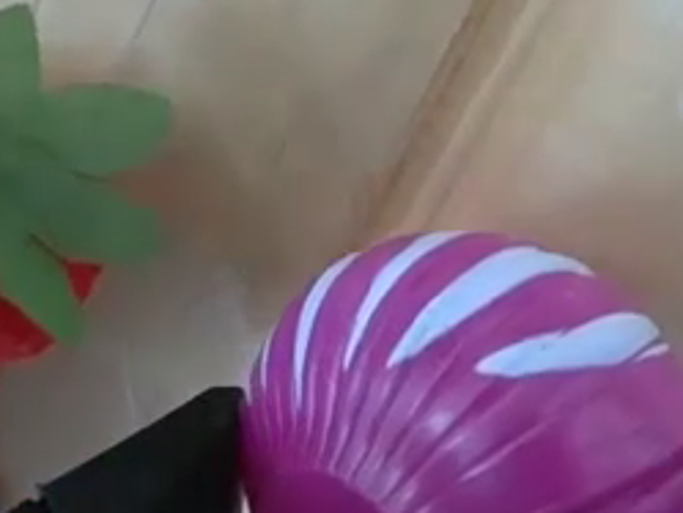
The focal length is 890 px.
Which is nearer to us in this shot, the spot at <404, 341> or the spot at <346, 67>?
spot at <404, 341>
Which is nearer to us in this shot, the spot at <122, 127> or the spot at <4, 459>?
spot at <122, 127>
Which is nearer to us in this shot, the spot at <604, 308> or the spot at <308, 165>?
spot at <604, 308>
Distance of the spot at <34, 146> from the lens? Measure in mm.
106
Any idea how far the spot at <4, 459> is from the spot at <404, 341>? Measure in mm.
85
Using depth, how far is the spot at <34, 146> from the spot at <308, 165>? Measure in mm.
35
